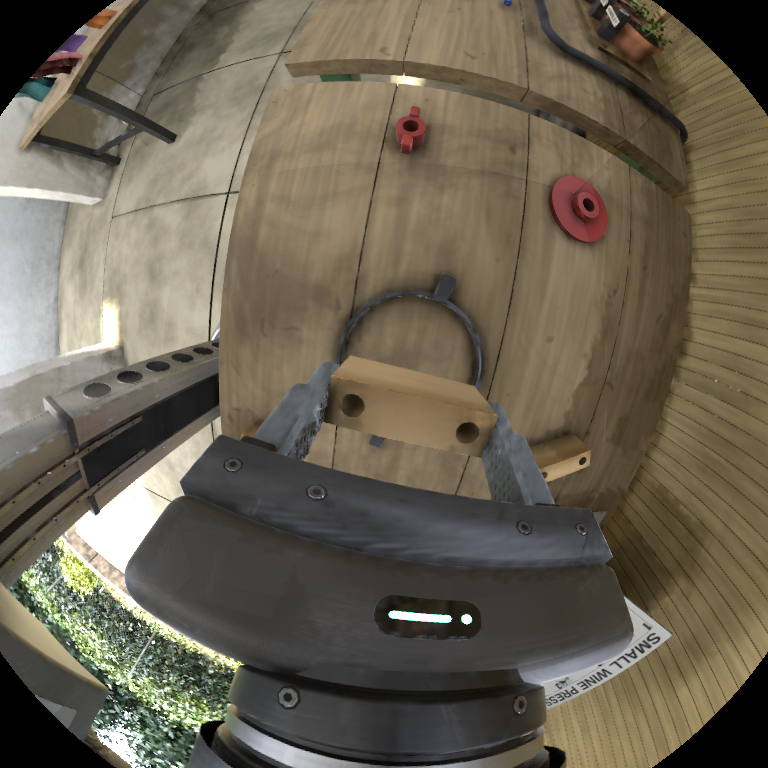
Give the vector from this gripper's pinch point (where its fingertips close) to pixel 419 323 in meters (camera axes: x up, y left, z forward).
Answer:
(0.071, -0.022, 0.136)

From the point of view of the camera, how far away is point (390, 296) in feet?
0.874

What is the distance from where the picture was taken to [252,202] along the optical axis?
25.6cm

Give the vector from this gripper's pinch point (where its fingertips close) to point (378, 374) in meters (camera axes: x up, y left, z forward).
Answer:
(0.013, 0.017, -0.008)

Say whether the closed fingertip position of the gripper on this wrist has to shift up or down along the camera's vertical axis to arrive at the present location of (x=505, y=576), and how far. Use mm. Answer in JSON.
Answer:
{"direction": "down", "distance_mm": 31}

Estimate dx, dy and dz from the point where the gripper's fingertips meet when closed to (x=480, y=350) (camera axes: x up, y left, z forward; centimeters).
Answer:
(4.2, -8.4, 12.4)

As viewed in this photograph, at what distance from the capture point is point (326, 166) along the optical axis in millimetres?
242

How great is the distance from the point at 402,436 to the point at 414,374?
0.044 m

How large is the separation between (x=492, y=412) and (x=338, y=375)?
0.075m

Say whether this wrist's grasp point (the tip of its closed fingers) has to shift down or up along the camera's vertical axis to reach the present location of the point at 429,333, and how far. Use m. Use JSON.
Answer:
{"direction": "up", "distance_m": 0.061}

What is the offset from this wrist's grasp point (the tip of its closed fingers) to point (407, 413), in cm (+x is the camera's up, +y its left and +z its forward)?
(-0.6, 0.4, -2.4)

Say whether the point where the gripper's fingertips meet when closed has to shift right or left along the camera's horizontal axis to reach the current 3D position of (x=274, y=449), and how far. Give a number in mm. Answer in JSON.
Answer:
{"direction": "left", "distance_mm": 47}

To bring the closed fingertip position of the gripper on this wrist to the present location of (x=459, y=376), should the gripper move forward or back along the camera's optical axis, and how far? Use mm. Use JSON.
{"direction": "forward", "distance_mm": 149}

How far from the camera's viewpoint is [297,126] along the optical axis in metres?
0.224

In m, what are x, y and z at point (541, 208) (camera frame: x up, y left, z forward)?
(0.197, -0.177, 0.239)

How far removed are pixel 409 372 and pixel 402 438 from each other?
4.6 centimetres

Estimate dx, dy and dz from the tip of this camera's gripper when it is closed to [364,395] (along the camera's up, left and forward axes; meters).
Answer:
(0.003, 0.023, -0.025)

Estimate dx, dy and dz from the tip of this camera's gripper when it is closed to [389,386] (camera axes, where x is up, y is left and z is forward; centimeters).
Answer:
(0.7, 1.2, -2.3)

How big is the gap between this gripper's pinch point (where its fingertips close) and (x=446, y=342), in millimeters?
158

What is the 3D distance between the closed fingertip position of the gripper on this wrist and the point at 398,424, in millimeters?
26
